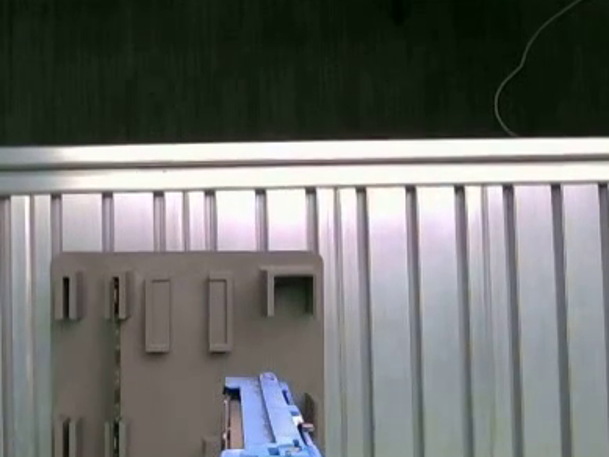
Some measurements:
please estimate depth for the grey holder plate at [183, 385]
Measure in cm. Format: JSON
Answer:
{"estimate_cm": 45.6}
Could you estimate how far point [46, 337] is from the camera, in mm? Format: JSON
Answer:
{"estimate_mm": 453}
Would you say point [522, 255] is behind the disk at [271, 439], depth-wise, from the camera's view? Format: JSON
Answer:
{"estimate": true}
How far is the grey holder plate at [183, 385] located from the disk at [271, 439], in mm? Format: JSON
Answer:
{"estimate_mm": 326}
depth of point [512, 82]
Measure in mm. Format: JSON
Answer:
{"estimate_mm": 1386}
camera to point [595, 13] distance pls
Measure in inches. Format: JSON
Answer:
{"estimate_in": 56.3}
